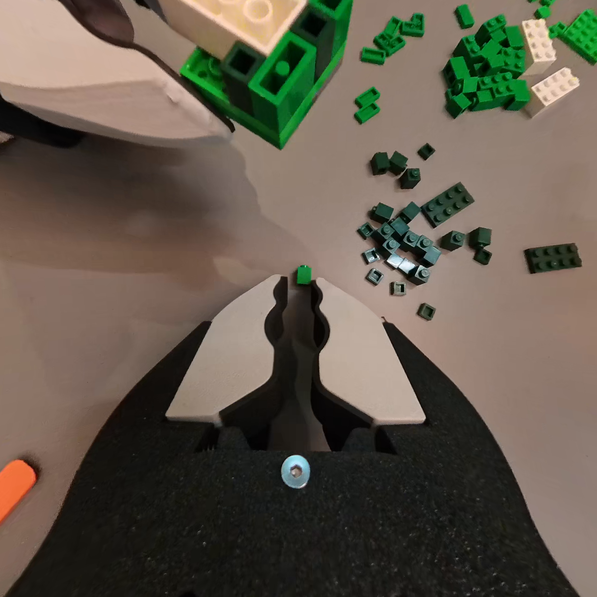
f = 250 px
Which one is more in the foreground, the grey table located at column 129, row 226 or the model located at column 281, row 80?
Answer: The model.
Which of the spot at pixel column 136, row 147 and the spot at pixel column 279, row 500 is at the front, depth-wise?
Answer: The spot at pixel column 279, row 500.
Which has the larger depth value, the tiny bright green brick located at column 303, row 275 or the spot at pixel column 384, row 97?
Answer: The spot at pixel column 384, row 97.
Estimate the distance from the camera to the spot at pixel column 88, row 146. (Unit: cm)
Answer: About 14.9cm.
